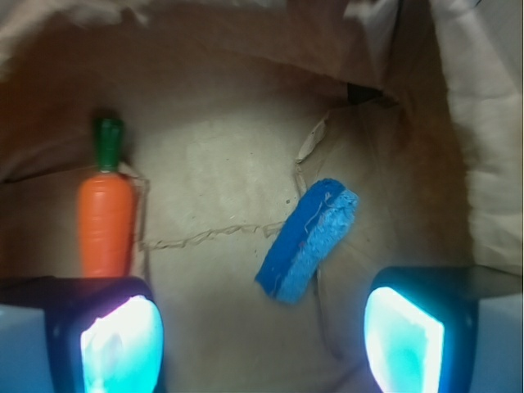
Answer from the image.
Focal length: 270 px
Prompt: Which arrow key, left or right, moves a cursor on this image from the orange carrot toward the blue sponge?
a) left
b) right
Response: b)

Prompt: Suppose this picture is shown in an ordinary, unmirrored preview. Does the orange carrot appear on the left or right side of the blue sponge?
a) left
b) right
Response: a)

